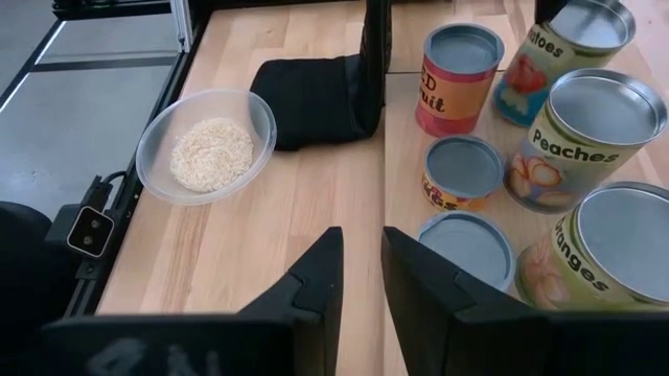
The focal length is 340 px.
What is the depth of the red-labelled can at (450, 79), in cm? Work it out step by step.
Physical span ≈ 5.9 cm
Endpoints: (421, 75), (491, 85)
Span in pixels = √((491 − 421)² + (85 − 75)²) = 71 px
Depth = focal length × physical span / span in pixels = 340 × 5.9 / 71 = 28.3 cm
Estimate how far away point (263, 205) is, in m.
0.38
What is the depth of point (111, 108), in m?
1.75
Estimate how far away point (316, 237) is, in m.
0.35
